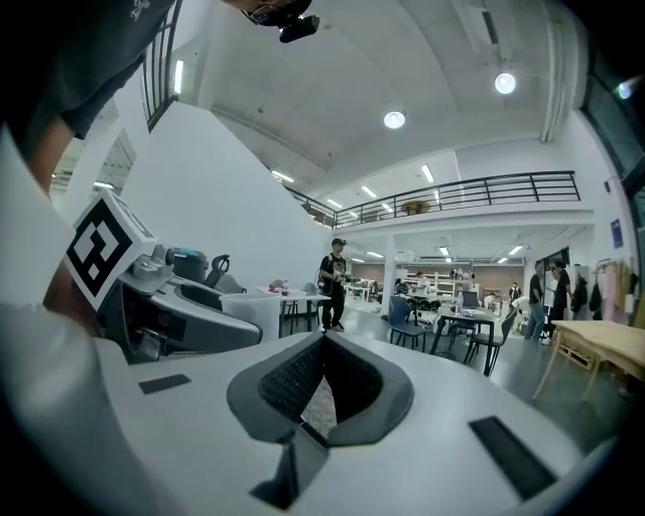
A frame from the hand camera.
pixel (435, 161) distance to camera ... 4.13 m
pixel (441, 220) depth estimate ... 3.00 m
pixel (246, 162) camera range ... 2.29 m
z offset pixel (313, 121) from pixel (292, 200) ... 0.92 m
